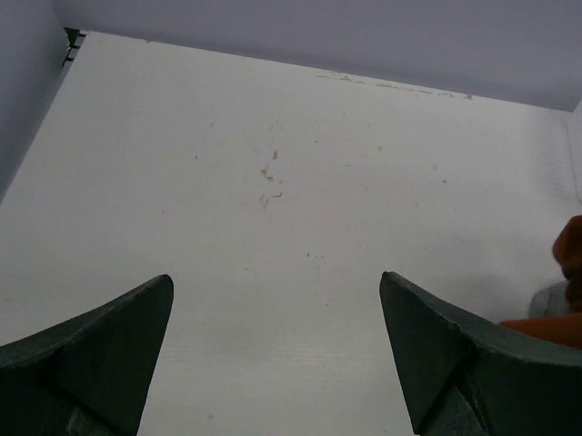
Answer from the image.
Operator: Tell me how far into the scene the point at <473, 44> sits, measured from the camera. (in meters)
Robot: 0.579 meters
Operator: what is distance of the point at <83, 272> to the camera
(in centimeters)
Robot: 37.7 centimeters
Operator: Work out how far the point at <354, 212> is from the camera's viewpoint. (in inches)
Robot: 18.7 inches
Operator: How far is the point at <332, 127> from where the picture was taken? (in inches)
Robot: 21.4 inches
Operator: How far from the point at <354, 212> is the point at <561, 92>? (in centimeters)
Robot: 51.4 centimeters
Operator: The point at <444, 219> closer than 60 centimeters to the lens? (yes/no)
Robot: Yes
